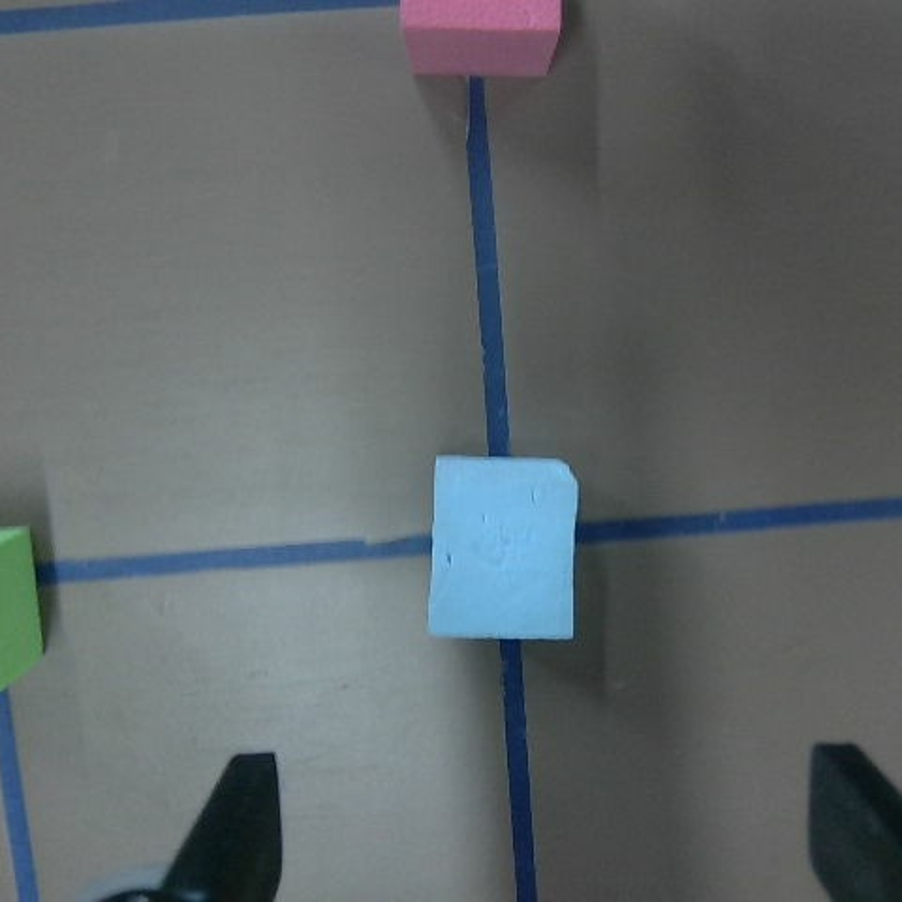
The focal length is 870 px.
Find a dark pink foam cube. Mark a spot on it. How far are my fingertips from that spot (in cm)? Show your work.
Where the fingertips would meet: pixel (538, 767), depth ≈ 16.0 cm
Dark pink foam cube: pixel (455, 36), depth ≈ 32.0 cm
Ahead = object depth − fingertip depth = 32.0 − 16.0 = 16.0 cm
Right of the fingertips ≈ -1.8 cm
Down from the fingertips ≈ -21.1 cm
Straight-line distance = √(ahead² + right² + down²) = √(16.0² + (-1.8)² + (-21.1)²) = 26.5 cm
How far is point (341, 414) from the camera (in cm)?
37.5
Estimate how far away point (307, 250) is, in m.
0.364
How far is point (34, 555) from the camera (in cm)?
38.1
